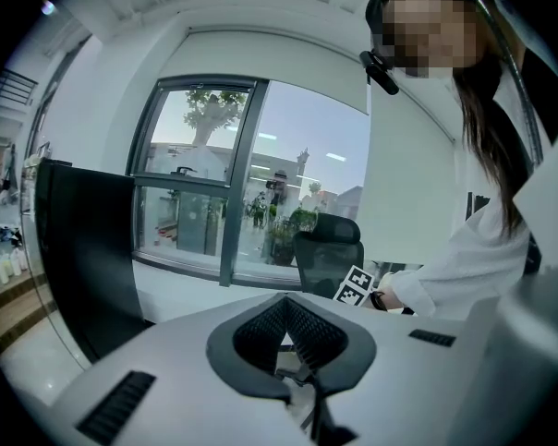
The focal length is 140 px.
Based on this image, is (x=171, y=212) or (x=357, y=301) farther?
(x=171, y=212)

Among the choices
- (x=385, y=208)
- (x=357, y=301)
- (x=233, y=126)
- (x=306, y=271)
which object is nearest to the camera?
(x=357, y=301)

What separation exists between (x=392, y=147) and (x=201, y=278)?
1.885 metres

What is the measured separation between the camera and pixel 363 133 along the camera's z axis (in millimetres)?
874

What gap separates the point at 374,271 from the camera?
1367 mm

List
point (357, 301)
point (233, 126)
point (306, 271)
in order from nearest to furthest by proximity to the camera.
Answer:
point (357, 301)
point (306, 271)
point (233, 126)

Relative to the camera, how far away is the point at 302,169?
915 millimetres

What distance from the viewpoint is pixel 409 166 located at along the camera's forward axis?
0.931 m

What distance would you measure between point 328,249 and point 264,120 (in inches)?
37.77

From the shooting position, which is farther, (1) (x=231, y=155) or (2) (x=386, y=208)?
(2) (x=386, y=208)

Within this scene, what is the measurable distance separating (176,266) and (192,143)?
3.072 feet

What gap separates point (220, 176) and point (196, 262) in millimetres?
705

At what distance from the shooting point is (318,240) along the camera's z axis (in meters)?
0.796

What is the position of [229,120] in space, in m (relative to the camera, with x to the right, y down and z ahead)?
(-0.353, -0.722, 0.827)

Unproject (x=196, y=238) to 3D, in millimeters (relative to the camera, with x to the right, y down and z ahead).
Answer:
(-652, 122, 1008)

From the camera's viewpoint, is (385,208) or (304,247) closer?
(304,247)

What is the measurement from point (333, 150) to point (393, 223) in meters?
0.785

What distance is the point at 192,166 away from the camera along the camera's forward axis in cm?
86.1

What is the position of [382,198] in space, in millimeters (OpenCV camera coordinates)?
(826, -203, 940)

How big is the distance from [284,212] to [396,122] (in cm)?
134.9

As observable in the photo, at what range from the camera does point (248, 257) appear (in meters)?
1.016

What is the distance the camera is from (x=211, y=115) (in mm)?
811

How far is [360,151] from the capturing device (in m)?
0.901
